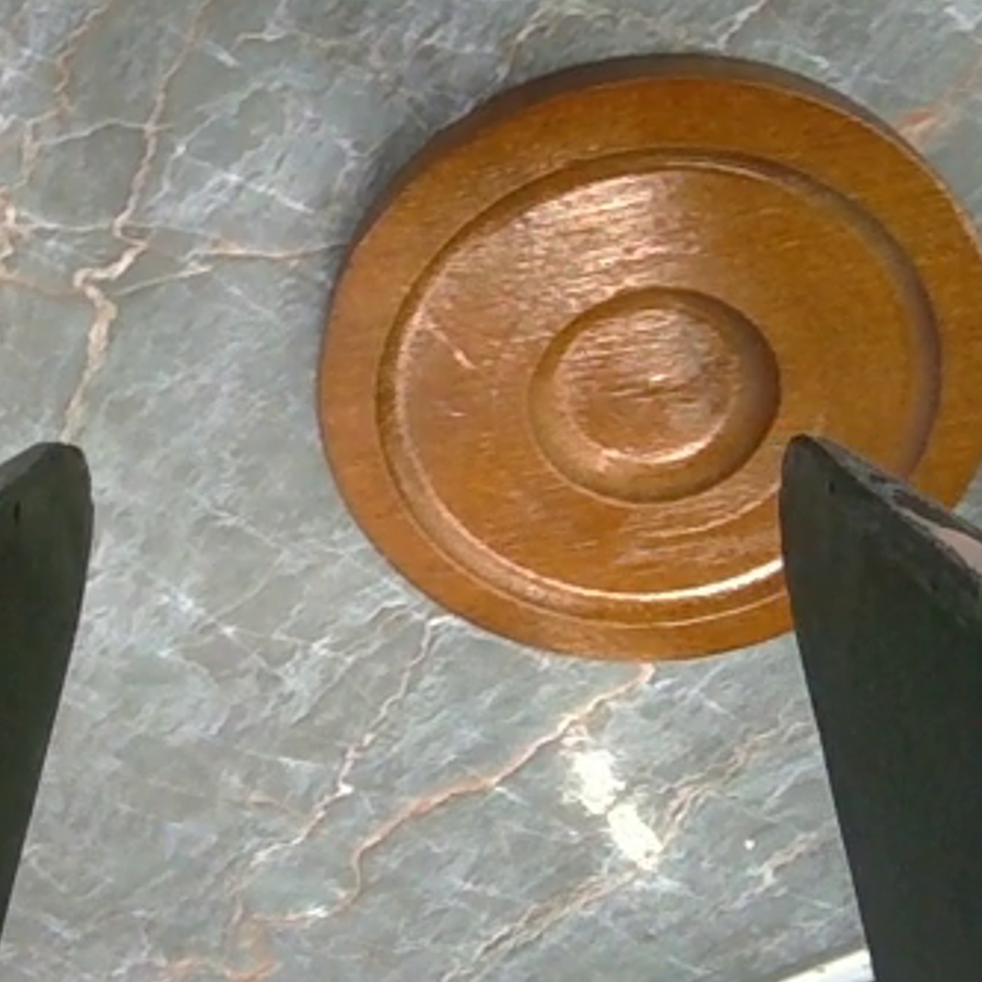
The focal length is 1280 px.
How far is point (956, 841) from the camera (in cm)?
9.7
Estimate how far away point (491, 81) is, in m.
0.19
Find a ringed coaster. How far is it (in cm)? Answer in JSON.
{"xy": [662, 281], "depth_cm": 19.5}
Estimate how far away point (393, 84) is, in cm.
19.1
